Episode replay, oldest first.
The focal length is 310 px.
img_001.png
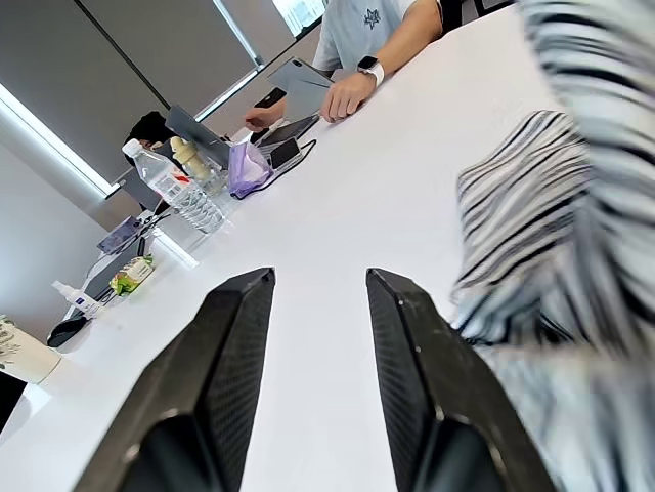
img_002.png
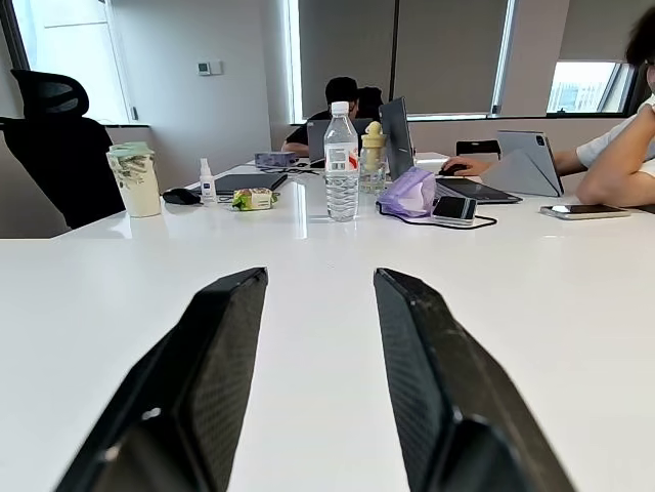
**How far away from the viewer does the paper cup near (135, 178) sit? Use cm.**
62 centimeters

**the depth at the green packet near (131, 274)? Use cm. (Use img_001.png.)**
70 centimeters

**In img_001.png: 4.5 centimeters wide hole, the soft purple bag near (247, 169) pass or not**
nope

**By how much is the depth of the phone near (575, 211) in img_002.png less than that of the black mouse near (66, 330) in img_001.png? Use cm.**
11 centimeters

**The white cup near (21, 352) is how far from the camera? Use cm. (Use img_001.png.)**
57 centimeters

